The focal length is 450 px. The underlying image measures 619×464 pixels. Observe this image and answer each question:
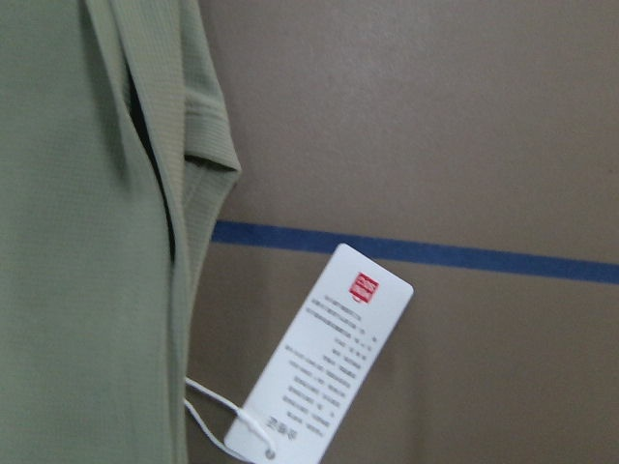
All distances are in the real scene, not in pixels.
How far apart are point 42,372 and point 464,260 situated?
0.186 m

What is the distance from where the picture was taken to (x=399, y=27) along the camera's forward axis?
22.1cm

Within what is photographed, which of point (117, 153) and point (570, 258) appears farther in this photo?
point (570, 258)

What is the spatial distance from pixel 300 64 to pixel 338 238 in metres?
0.084

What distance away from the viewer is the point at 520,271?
21.5 cm

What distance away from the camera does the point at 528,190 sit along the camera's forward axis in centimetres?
22.0

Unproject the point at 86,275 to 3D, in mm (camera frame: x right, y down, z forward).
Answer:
(-91, 18, 181)

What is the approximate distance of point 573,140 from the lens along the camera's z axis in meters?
0.227

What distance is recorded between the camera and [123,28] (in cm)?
19.0

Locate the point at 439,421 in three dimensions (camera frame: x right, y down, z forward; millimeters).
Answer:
(58, 86, 202)

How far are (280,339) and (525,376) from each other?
0.384 ft

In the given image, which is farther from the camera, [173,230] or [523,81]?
[523,81]

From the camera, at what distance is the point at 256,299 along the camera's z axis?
19.6 centimetres

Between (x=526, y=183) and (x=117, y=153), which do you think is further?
(x=526, y=183)

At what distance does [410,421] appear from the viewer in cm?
20.0

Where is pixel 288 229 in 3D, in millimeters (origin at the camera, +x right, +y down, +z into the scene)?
(-10, 0, 201)

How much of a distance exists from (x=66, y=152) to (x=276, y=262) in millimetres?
100

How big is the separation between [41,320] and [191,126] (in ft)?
0.329

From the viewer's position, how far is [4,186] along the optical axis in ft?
0.598

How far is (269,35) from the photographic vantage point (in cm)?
21.0

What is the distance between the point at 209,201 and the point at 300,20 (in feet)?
0.320
